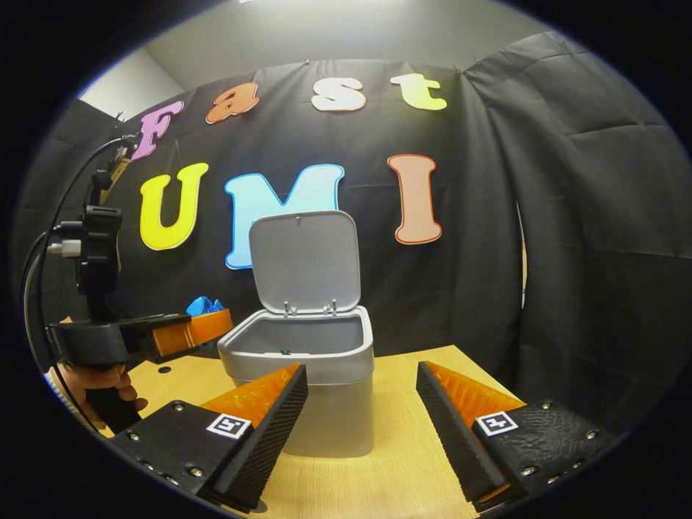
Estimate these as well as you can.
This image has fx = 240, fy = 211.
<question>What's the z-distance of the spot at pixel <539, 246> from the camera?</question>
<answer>About 0.517 metres from the camera.</answer>
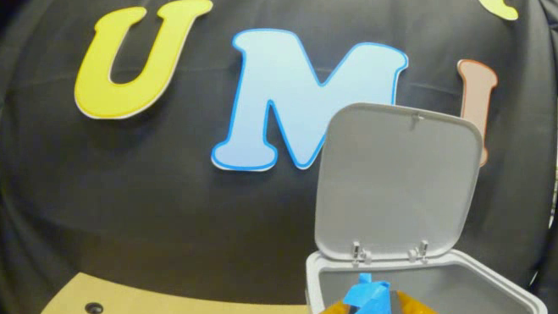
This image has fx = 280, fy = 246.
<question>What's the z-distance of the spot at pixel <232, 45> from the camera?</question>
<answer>About 0.577 metres from the camera.</answer>
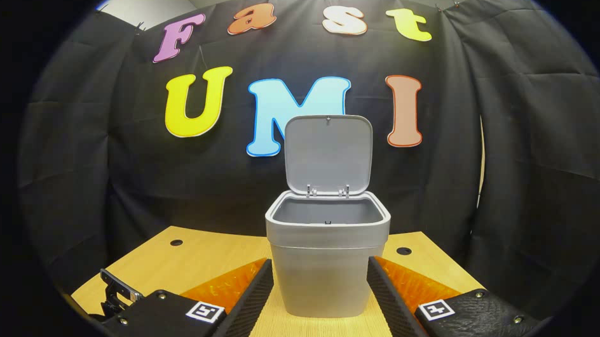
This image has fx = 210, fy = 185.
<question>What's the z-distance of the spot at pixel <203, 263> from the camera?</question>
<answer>About 0.507 metres from the camera.</answer>
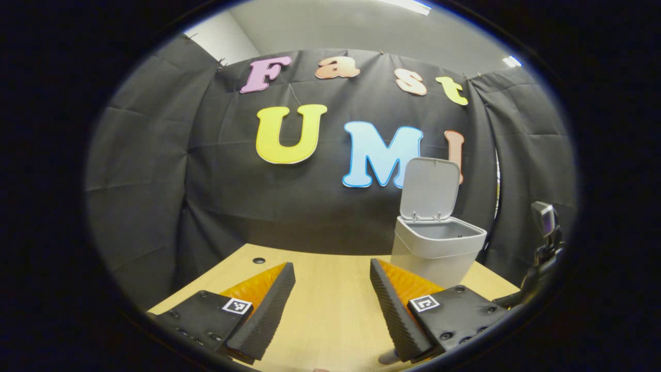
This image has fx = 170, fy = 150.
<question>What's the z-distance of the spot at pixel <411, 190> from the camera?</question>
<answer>About 0.481 metres from the camera.</answer>
